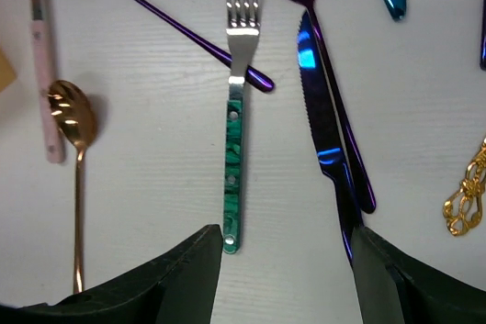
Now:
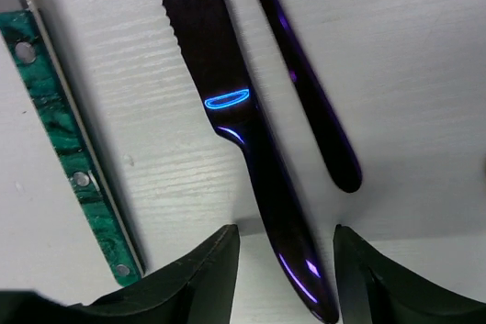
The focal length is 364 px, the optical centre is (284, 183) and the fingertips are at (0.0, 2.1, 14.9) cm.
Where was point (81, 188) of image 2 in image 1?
[228, 184]
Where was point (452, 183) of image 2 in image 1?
[424, 217]
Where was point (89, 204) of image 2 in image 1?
[229, 194]
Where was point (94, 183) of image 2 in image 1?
[236, 183]
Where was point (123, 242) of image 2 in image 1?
[237, 221]
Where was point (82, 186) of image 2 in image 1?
[229, 184]
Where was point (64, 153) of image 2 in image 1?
[229, 164]
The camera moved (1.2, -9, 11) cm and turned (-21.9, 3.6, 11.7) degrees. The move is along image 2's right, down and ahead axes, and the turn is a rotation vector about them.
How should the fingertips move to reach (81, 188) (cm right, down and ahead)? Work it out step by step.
Same point in image 1: (228, 184)
Lens distortion: small
Corrected for the turn = (228, 184) rotated by (21.9, -3.6, -11.7) degrees = (186, 53)
Shift in y = 53 - 188 = -135 px
Pixels from centre = 53 - 183 = -130 px
Depth = (focal length * move down - pixels from centre * move ahead) / shift = (364 * (-9) - (-130) * 11) / (-135) = (-3276 - (-1430)) / (-135) = -1846 / (-135) = 13.7 cm
Right of the camera = (x - centre x) * depth / focal length = (81 - 284) * 13.7 / 364 = -7.6 cm
Down from the camera = (y - centre y) * depth / focal length = (188 - 183) * 13.7 / 364 = 0.2 cm
From the fingertips = (right, down, depth) - fingertips = (-7.6, 0.2, 13.7) - (0.0, 2.1, 14.9) = (-7.6, -1.9, -1.2) cm
Is that point where the fingertips would close? no
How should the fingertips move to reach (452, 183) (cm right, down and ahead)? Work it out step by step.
Same point in image 1: (424, 217)
Lens distortion: small
Corrected for the turn = (424, 217) rotated by (21.9, -3.6, -11.7) degrees = (394, 48)
Shift in y = 48 - 183 = -135 px
Pixels from centre = 48 - 183 = -135 px
Depth = (focal length * move down - pixels from centre * move ahead) / shift = (364 * (-9) - (-135) * 11) / (-135) = (-3276 - (-1485)) / (-135) = -1791 / (-135) = 13.3 cm
Right of the camera = (x - centre x) * depth / focal length = (452 - 284) * 13.3 / 364 = 6.1 cm
Down from the camera = (y - centre y) * depth / focal length = (183 - 183) * 13.3 / 364 = 0.0 cm
From the fingertips = (right, down, depth) - fingertips = (6.1, 0.0, 13.3) - (0.0, 2.1, 14.9) = (6.1, -2.1, -1.6) cm
Is that point where the fingertips would close? no
